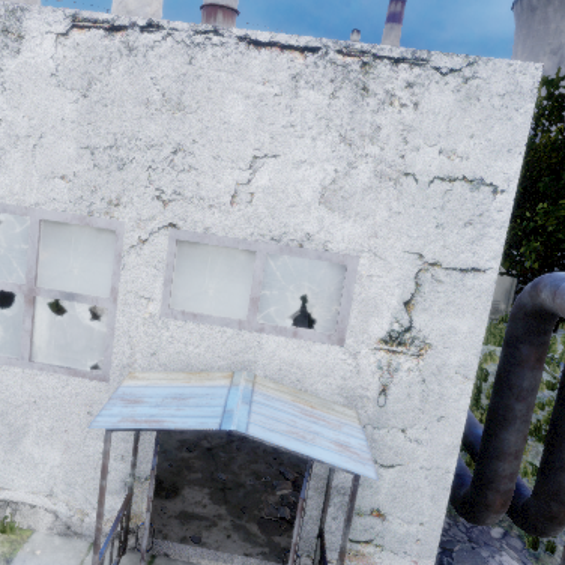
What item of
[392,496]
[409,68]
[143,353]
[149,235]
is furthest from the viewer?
[392,496]

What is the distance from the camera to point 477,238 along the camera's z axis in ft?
22.1

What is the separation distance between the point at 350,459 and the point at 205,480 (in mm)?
4759

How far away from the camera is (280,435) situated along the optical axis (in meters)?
5.87

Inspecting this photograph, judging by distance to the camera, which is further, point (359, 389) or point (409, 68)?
point (359, 389)

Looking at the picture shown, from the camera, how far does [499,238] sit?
672cm

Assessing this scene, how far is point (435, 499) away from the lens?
7653 millimetres

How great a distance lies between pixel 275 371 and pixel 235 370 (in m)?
0.59

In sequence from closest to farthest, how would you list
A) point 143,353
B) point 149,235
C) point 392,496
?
point 149,235 < point 143,353 < point 392,496

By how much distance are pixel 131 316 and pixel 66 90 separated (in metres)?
3.35

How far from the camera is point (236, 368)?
720cm

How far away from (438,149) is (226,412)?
4.34 meters

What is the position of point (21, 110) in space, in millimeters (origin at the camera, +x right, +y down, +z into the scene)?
(-3702, -2442, 6294)

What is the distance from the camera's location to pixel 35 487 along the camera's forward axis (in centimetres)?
770

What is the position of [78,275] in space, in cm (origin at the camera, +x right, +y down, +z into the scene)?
(-776, -29, 1770)

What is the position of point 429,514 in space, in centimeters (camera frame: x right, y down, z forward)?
(210, 335, 771)

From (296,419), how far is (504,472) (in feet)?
12.3

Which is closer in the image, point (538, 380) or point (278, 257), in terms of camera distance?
point (538, 380)

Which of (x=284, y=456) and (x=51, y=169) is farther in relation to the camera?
(x=284, y=456)

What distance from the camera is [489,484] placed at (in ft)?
26.7

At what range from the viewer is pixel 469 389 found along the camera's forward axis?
725cm

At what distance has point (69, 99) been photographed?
626 cm

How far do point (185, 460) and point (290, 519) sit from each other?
242cm
